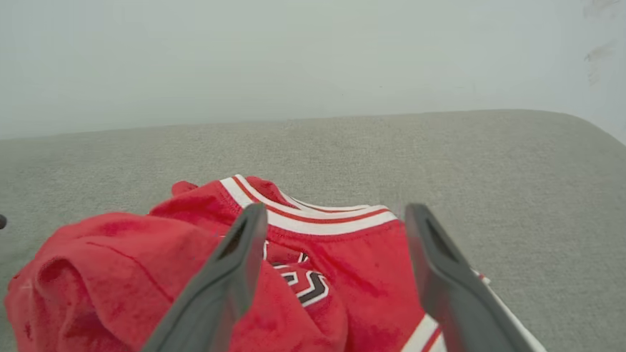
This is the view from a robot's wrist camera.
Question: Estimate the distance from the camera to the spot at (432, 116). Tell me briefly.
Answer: The spot at (432, 116) sits about 46.1 cm away.

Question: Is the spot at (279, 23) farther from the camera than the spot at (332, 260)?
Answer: yes

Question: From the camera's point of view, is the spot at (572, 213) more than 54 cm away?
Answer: no

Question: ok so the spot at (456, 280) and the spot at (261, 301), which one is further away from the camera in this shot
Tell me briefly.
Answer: The spot at (261, 301), by depth.

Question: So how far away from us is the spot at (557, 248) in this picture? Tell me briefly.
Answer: Roughly 25.2 cm.

